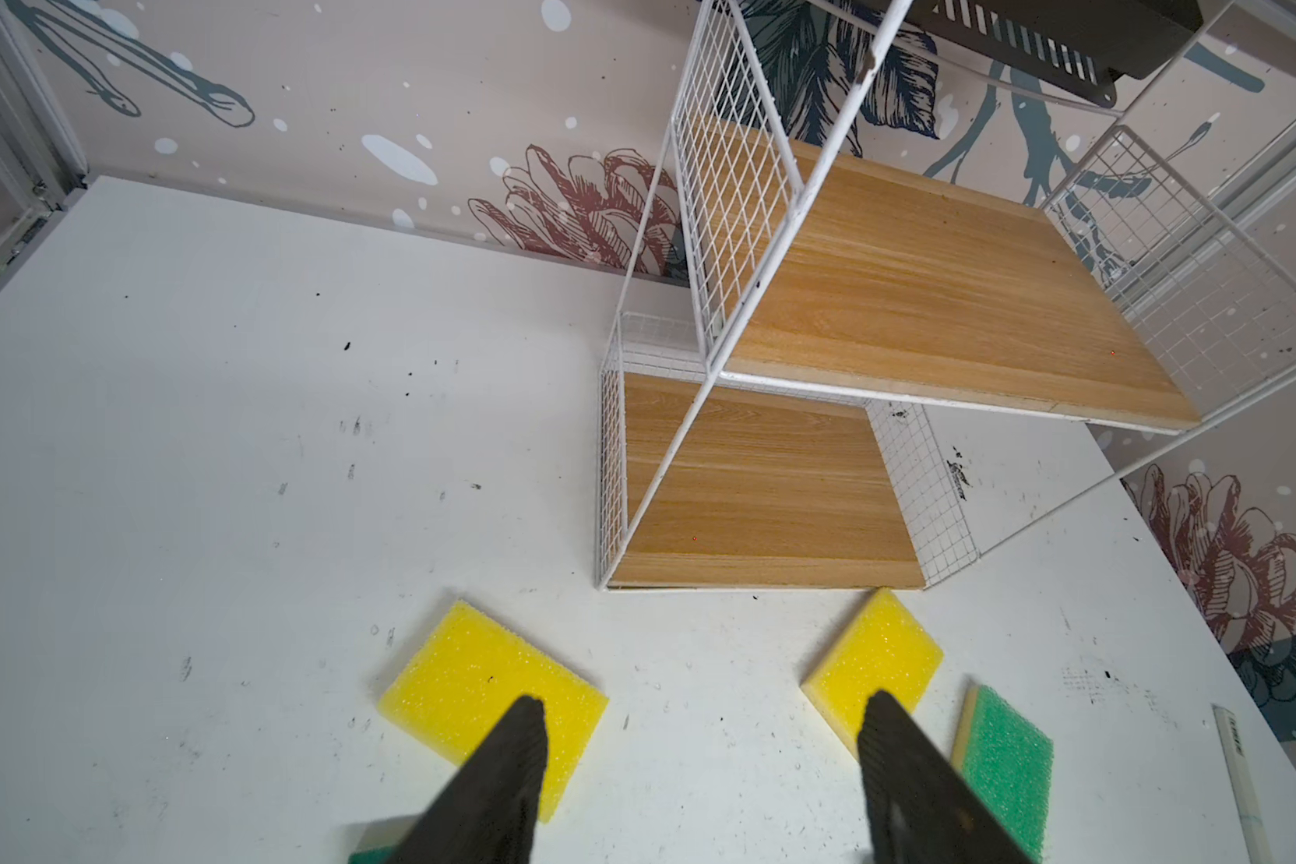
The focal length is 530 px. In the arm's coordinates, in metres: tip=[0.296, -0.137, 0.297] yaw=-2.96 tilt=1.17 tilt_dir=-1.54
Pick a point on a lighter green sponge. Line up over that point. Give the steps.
Lighter green sponge: pixel (1001, 749)
Where the gripper would land: (531, 826)
Offset right in the picture ≈ 0.342 m
Offset up in the picture ≈ 0.047 m
Picture right, in the arm's axes = (cos(yaw), sin(yaw)) = (cos(-2.96), sin(-2.96)) = (-0.984, -0.181)
Picture up, in the arm's axes = (-sin(yaw), cos(yaw)) = (0.181, -0.984)
Move = offset right × picture right + offset up × picture up = 0.342 × (-0.984, -0.181) + 0.047 × (0.181, -0.984) = (-0.328, -0.108) m
Target = tip + move = (0.296, -0.137) + (-0.328, -0.108) = (-0.032, -0.245) m
Length of the move = √((-0.328)² + (-0.108)²) = 0.345 m
Already lined up (within 0.02 m)? 0.345 ≥ 0.02, so no
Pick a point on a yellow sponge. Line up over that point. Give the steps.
Yellow sponge: pixel (887, 654)
Where the gripper would land: (531, 826)
Offset right in the picture ≈ 0.253 m
Offset up in the picture ≈ 0.104 m
Picture right, in the arm's axes = (cos(yaw), sin(yaw)) = (cos(-2.96), sin(-2.96)) = (-0.984, -0.181)
Picture up, in the arm's axes = (-sin(yaw), cos(yaw)) = (0.181, -0.984)
Move = offset right × picture right + offset up × picture up = 0.253 × (-0.984, -0.181) + 0.104 × (0.181, -0.984) = (-0.230, -0.148) m
Target = tip + move = (0.296, -0.137) + (-0.230, -0.148) = (0.066, -0.285) m
Length of the move = √((-0.230)² + (-0.148)²) = 0.274 m
Already lined up (within 0.02 m)? 0.274 ≥ 0.02, so no
